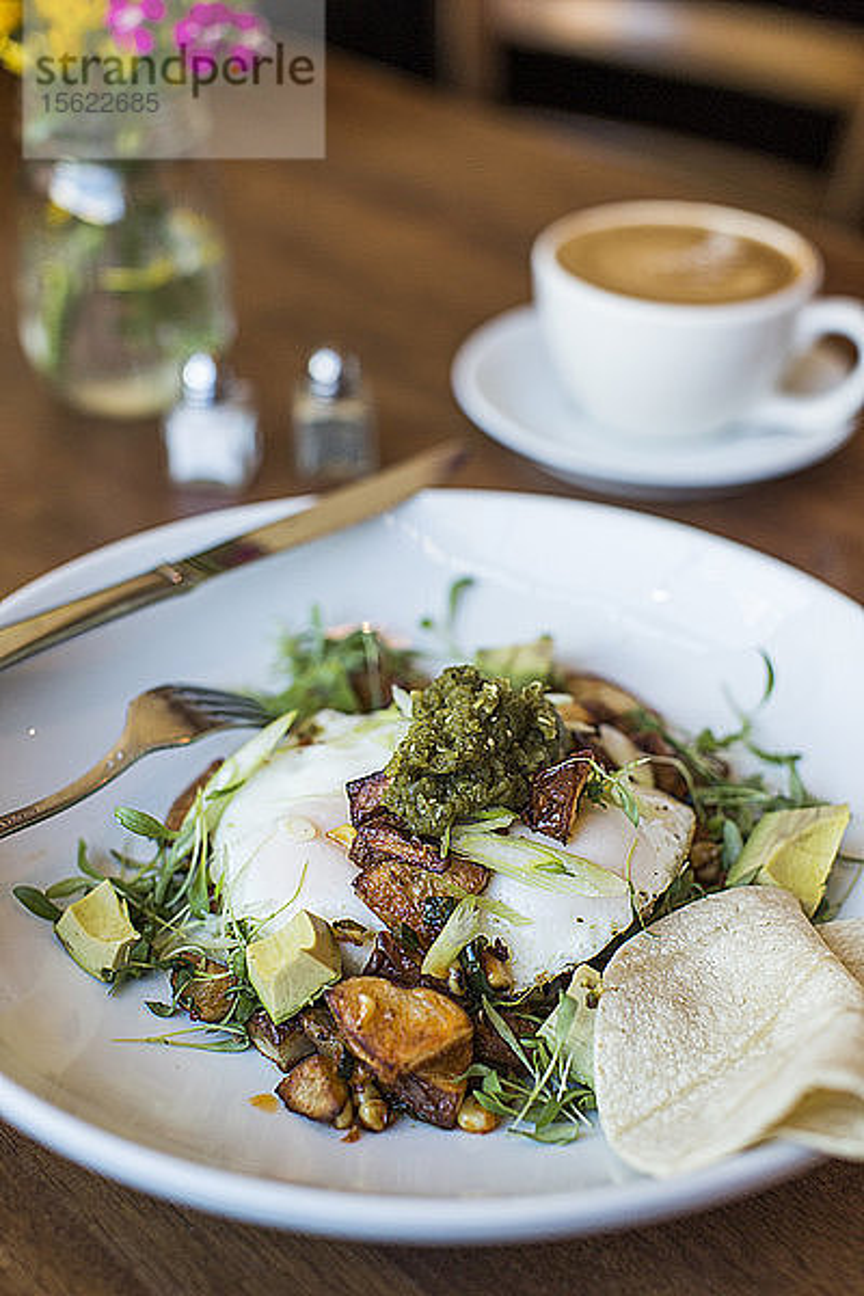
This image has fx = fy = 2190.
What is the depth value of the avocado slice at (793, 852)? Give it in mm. 628 millimeters
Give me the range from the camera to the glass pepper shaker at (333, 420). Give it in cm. 82.1 centimeters
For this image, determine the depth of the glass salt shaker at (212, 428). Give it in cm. 81.4 centimeters
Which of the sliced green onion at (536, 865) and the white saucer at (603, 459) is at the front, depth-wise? The sliced green onion
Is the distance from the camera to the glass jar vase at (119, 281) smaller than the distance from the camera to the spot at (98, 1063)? No
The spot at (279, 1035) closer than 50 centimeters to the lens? No
